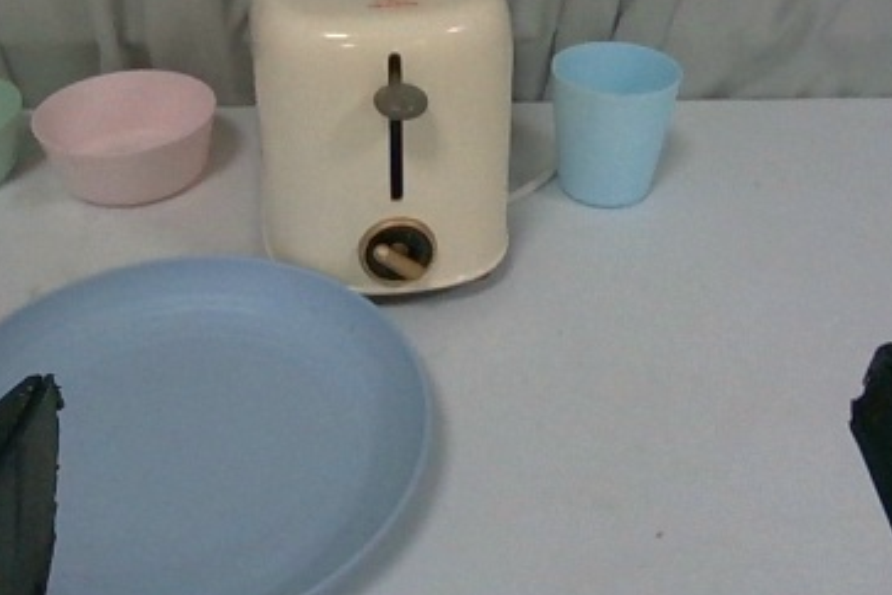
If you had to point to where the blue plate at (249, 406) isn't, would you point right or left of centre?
right
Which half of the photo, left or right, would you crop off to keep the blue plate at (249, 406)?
right
